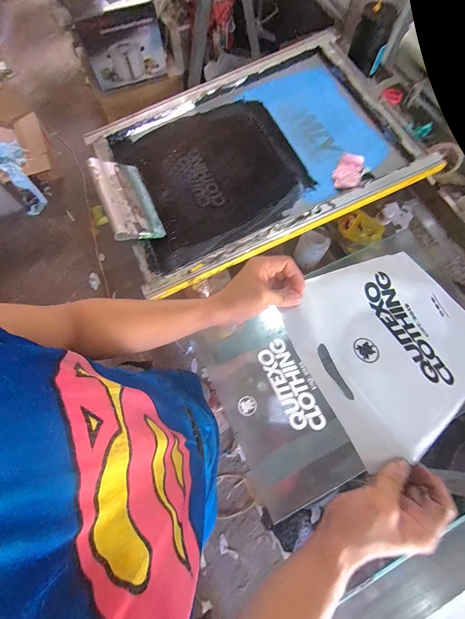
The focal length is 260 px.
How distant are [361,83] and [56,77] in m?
2.442

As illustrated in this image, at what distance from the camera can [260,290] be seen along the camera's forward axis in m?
0.320

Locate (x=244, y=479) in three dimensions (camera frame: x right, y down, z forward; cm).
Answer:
(5.7, 81.1, 126.0)

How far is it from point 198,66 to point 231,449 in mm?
2090

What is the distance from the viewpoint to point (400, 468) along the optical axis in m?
0.289

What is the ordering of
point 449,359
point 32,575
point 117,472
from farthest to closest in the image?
point 449,359, point 117,472, point 32,575

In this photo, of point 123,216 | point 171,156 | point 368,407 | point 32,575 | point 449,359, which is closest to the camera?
point 32,575

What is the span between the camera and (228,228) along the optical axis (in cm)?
65.1

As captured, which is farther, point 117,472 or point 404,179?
point 404,179

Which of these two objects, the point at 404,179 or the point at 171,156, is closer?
the point at 404,179

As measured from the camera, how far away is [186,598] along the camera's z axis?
0.766 feet

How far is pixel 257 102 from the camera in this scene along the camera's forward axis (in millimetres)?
744

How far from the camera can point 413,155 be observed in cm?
63.6

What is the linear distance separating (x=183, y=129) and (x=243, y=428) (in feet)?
4.102

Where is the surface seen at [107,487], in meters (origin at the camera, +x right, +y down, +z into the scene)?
(-0.101, 0.145, 0.215)

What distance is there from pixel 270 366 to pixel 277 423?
806mm

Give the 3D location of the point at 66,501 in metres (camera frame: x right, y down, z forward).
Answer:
(-0.113, 0.131, 0.180)

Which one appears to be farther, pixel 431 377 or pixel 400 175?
pixel 400 175

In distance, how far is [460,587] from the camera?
45.3 cm

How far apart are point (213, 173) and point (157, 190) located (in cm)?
15.4

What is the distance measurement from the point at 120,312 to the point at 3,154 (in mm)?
1784

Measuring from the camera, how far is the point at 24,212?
162.7 cm

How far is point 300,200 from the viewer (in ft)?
2.131
